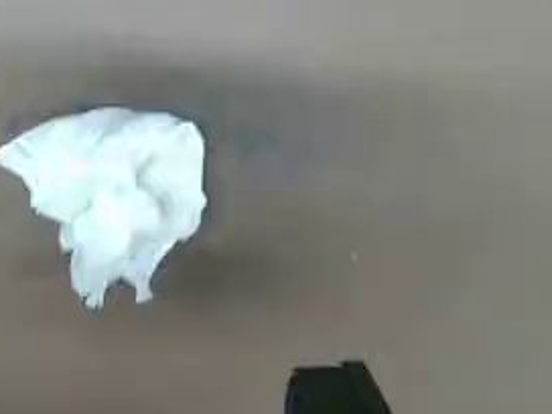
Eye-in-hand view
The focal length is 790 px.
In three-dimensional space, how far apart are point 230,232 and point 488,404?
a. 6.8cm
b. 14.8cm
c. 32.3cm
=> b
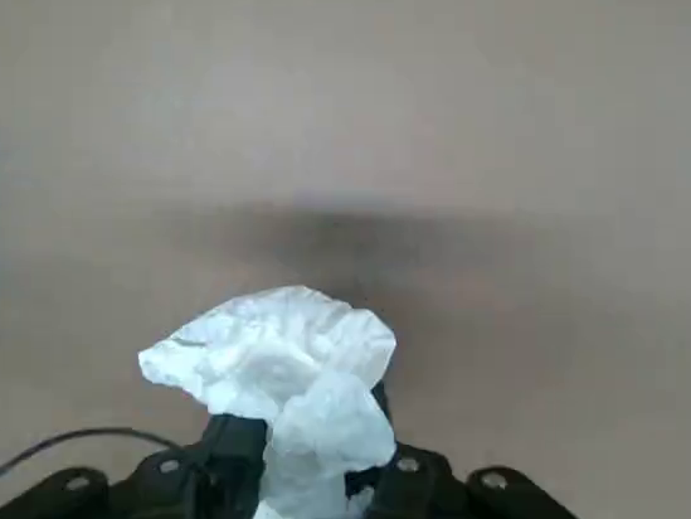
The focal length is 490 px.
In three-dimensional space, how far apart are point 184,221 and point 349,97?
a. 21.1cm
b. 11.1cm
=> b
